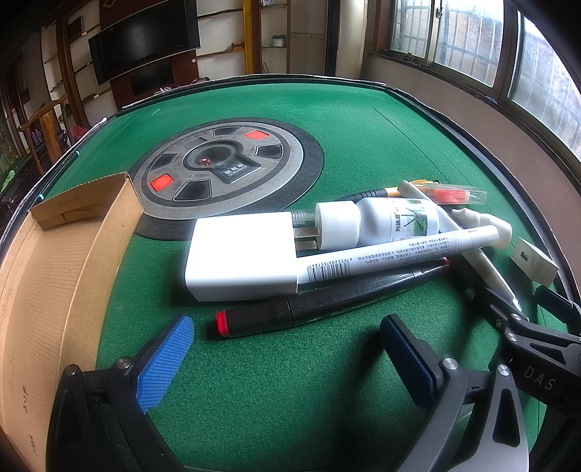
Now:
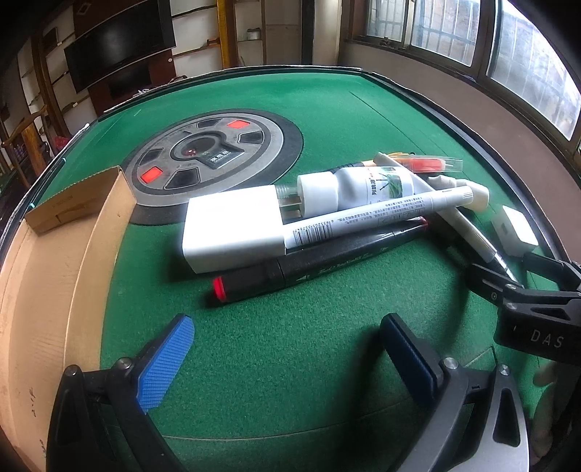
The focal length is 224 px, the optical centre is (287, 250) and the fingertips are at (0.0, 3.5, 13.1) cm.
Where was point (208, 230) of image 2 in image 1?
[215, 259]
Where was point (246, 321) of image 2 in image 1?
[248, 358]
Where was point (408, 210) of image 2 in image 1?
[432, 251]
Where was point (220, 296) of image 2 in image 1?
[223, 331]
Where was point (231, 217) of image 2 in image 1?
[241, 246]
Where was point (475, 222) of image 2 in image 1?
[495, 262]
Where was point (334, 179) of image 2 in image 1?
[357, 211]
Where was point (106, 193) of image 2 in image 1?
[111, 201]
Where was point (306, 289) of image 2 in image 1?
[315, 330]
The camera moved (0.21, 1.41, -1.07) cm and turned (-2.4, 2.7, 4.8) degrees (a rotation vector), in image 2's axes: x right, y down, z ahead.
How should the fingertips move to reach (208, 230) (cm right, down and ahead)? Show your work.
Match in image 1: (215, 259)
Lens distortion: too large to triangulate
Estimated depth ≈ 11.4 cm
Right of the camera ≈ -4.2 cm
Down from the camera ≈ -1.1 cm
From the fingertips = (right, down, depth) − fingertips = (-4.2, -1.1, 11.4) − (0.0, 3.5, 13.1) = (-4.2, -4.6, -1.7) cm
Is that point where the fingertips would close? no
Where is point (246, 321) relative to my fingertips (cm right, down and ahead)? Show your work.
Match in image 1: (248, 358)
Lens distortion: too large to triangulate
Estimated depth ≈ 11.5 cm
Right of the camera ≈ -2.2 cm
Down from the camera ≈ 3.8 cm
From the fingertips = (right, down, depth) − fingertips = (-2.2, 3.8, 11.5) − (0.0, 3.5, 13.1) = (-2.2, 0.3, -1.6) cm
Is that point where the fingertips would close? maybe
